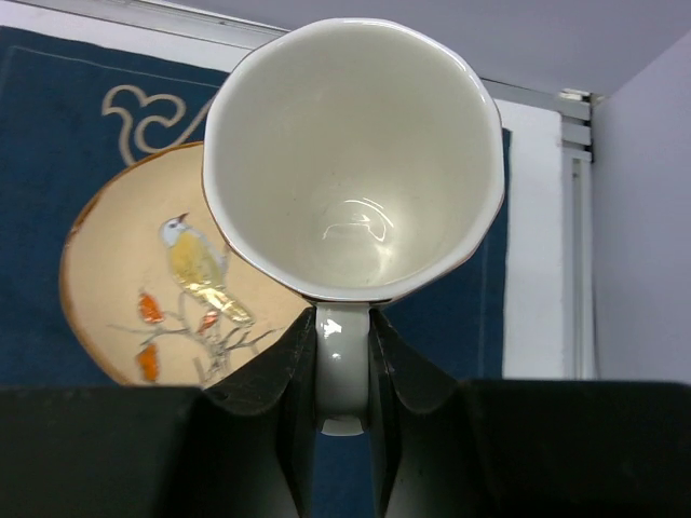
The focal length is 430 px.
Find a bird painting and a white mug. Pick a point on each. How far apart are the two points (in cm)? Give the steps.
Bird painting: pixel (198, 264), depth: about 32.3 cm
White mug: pixel (353, 173), depth: about 15.8 cm
Gap in the image plane: about 11.9 cm
Depth gap = 32.3 - 15.8 = 16.5 cm
Distance = sqrt(gap in the image plane^2 + depth gap^2) = sqrt(11.9^2 + 16.5^2) = 20.3 cm
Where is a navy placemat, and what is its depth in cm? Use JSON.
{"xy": [63, 89], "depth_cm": 35.2}
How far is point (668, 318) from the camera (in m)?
0.33
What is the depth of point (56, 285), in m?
0.31
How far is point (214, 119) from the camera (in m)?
0.11
